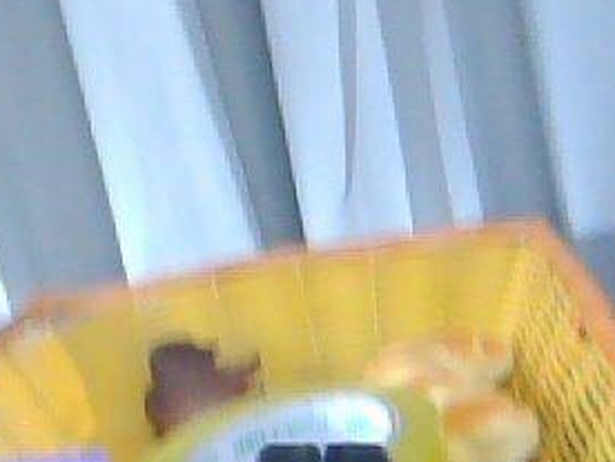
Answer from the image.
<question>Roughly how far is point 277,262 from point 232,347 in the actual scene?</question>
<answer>5.2 centimetres</answer>
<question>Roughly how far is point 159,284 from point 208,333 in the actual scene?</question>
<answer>3.9 centimetres</answer>
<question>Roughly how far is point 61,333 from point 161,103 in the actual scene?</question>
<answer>21.8 centimetres</answer>
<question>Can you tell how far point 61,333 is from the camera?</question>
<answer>59.0 centimetres</answer>
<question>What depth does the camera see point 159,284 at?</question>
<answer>59.7 centimetres</answer>
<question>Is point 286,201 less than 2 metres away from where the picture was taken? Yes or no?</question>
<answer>Yes</answer>
